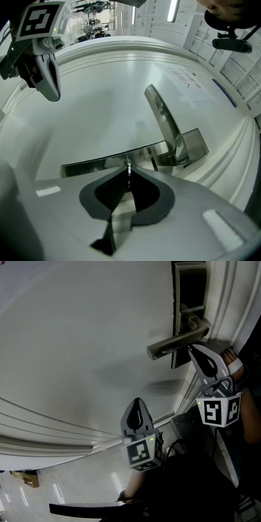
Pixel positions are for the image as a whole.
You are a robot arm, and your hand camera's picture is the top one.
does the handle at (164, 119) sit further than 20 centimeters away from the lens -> No
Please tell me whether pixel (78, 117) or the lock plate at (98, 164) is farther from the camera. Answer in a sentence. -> Of pixel (78, 117) and the lock plate at (98, 164), the one with the larger depth is pixel (78, 117).
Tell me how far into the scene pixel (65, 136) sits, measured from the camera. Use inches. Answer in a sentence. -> Pixel (65, 136) sits 5.8 inches from the camera.
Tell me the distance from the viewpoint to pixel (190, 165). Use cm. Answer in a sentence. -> The range from the camera to pixel (190, 165) is 12.7 centimeters.
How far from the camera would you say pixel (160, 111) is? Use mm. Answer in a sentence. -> Pixel (160, 111) lies at roughly 100 millimeters from the camera.
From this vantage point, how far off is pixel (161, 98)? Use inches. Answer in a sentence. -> Pixel (161, 98) lies at roughly 4.1 inches from the camera.
